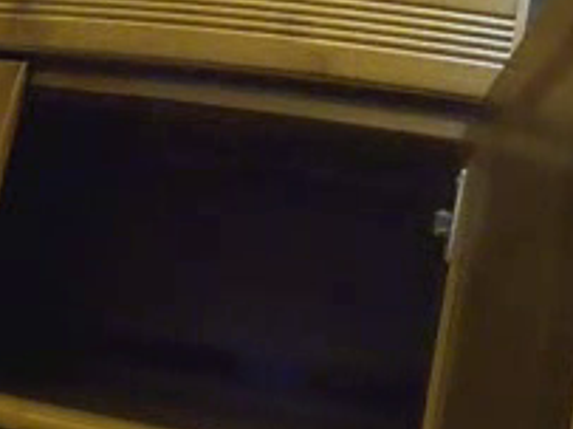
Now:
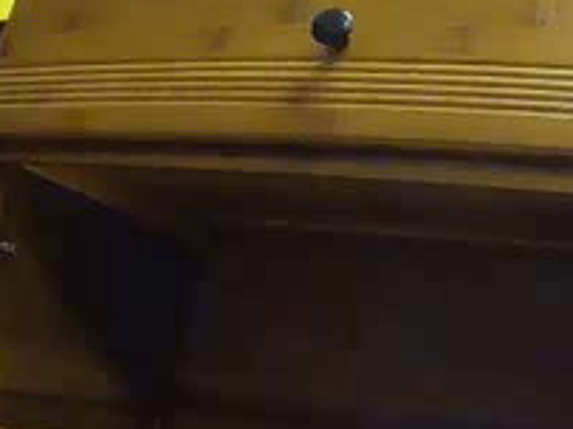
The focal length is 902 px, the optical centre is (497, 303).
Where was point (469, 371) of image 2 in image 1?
[202, 299]
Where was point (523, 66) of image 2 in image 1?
out of view
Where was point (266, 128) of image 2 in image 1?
out of view
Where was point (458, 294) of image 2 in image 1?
[197, 223]
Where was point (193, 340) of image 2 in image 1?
out of view
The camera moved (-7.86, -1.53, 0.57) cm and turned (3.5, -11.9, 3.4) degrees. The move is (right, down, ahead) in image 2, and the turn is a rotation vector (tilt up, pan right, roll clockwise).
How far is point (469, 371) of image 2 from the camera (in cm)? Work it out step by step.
Same point in image 1: (202, 299)
Lens distortion: too large to triangulate
Depth by eye ~ 88.9 cm
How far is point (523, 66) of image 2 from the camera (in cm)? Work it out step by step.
Same point in image 1: out of view, so can't triangulate
Depth by eye ~ 52.4 cm
